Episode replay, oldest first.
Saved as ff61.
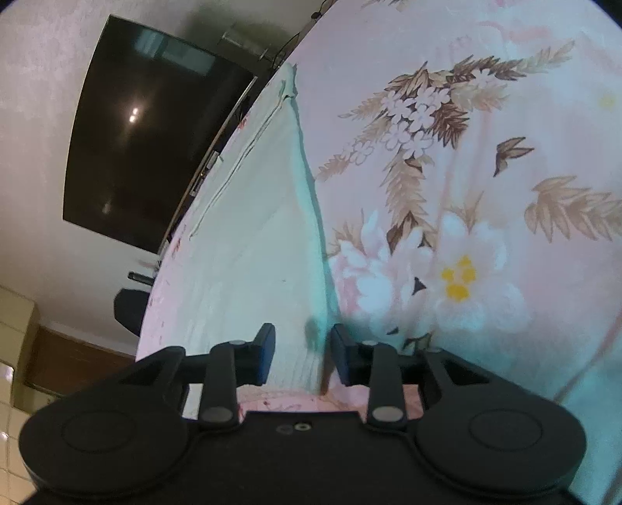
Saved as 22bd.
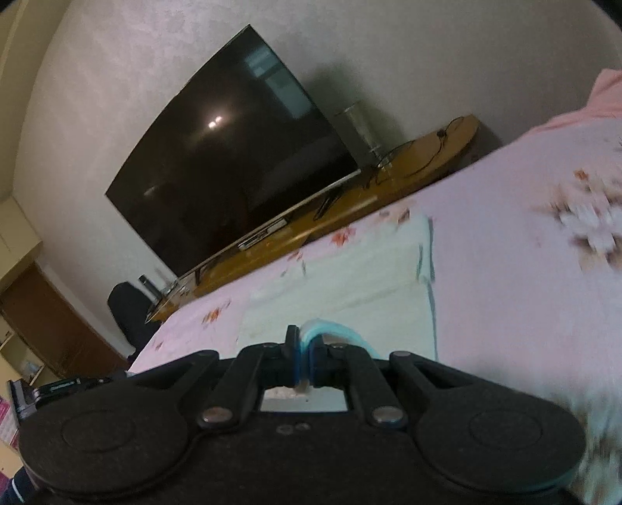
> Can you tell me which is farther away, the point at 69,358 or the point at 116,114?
The point at 69,358.
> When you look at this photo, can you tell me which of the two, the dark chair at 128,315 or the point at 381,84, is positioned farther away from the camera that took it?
The dark chair at 128,315.
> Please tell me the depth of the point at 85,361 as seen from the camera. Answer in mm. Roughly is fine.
Approx. 2581 mm.
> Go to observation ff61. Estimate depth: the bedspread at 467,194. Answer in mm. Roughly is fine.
Approx. 121 mm.
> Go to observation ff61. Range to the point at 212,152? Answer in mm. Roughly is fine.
Approx. 1227 mm.
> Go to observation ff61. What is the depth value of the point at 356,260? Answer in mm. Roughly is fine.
Approx. 176 mm.
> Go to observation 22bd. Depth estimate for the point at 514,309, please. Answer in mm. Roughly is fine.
Approx. 258 mm.
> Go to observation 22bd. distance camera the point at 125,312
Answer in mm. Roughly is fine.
Approx. 2261 mm.
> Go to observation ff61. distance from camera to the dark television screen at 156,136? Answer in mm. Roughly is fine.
Approx. 1078 mm.
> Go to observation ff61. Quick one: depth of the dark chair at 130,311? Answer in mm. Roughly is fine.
Approx. 2343 mm.
